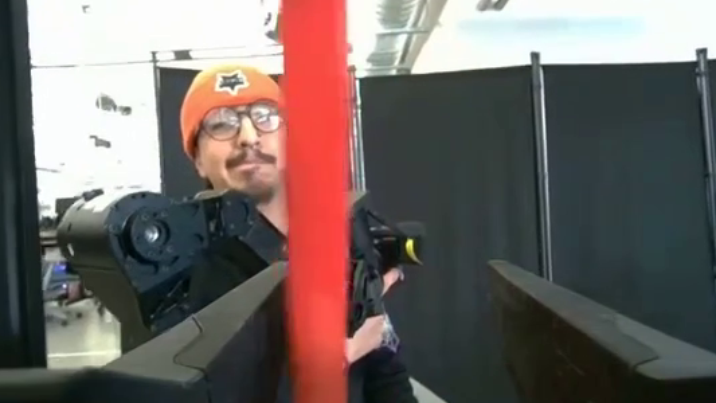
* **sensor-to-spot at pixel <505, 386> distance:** 1.92 m
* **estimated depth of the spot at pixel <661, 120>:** 2.05 m
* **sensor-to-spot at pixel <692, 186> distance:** 2.01 m
